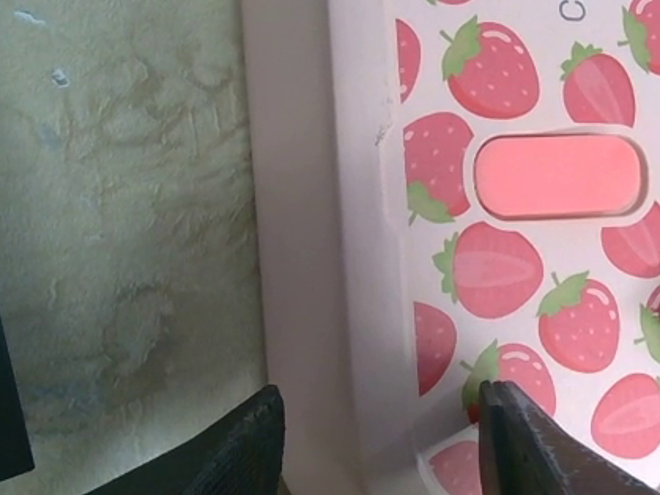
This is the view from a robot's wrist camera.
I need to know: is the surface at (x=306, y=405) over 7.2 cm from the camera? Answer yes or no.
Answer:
yes
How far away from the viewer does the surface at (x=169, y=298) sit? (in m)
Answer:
That's 0.174 m.
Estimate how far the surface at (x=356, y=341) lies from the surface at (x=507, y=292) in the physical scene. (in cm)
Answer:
I get 3.6 cm.
